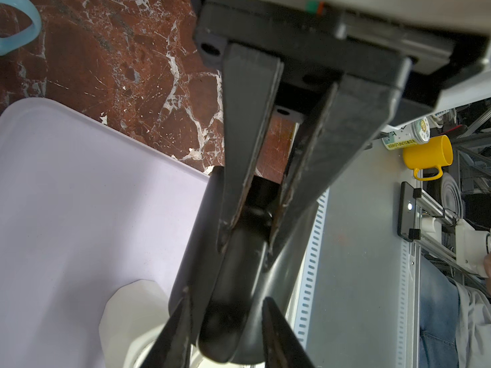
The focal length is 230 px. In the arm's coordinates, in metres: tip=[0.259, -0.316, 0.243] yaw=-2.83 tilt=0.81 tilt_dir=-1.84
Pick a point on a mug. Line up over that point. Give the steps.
Mug: at (238, 292)
Spot straight below the gripper: (228, 306)
Offset right in the image ≈ 0.001 m
Offset up in the image ≈ 0.007 m
Image right, in the arm's axes = (cos(yaw), sin(yaw)) = (cos(-2.83), sin(-2.83)) = (-0.952, -0.307)
Image up, in the arm's axes = (-sin(yaw), cos(yaw)) = (0.307, -0.952)
Move = offset right × image right + offset up × image up = 0.001 × (-0.952, -0.307) + 0.007 × (0.307, -0.952) = (0.001, -0.007) m
Goal = tip + move = (0.259, -0.316) + (0.001, -0.007) = (0.260, -0.323) m
Distance to move = √(0.001² + (-0.007)²) = 0.007 m
Lined up already (within 0.02 m)? 0.007 < 0.02, so yes
